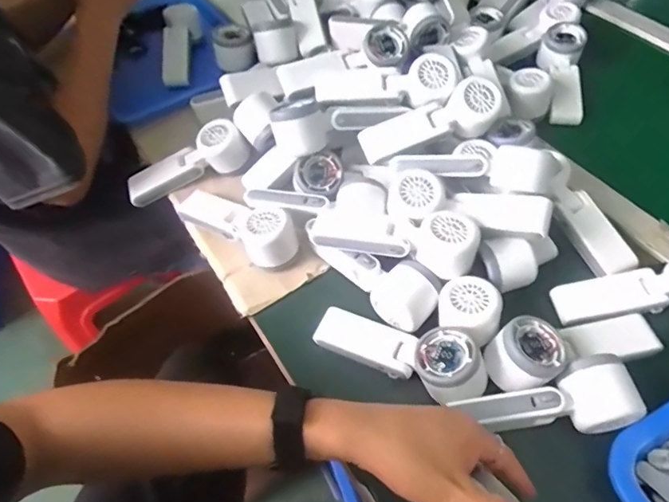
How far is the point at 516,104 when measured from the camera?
25.74 inches

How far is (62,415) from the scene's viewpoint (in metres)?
0.342

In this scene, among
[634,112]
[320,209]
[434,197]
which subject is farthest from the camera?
[634,112]

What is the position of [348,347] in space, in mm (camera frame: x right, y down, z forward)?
(14, 96, 470)

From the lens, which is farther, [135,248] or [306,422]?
[135,248]

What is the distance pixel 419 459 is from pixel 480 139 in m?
0.387

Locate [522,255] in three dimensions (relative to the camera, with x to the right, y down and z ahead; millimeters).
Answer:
(191, 4, 479)

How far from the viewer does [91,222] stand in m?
0.788

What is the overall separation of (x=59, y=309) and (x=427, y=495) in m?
0.902

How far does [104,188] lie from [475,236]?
1.930ft

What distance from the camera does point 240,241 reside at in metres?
0.568

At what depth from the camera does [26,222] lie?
0.748m

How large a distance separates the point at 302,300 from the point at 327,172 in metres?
0.158

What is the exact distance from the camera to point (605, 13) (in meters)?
0.821

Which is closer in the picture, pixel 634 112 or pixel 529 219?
pixel 529 219

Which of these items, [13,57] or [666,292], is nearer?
[666,292]

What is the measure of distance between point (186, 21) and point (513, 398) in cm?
78.2

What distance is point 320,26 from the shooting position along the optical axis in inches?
27.29

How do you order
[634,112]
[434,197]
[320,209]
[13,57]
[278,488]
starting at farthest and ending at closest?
1. [278,488]
2. [634,112]
3. [13,57]
4. [320,209]
5. [434,197]

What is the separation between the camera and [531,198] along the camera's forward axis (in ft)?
1.572

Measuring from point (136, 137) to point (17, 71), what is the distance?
20.9 centimetres

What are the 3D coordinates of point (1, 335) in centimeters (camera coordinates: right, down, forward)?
(-107.7, 27.5, 155.5)

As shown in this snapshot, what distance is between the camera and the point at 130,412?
0.346 meters
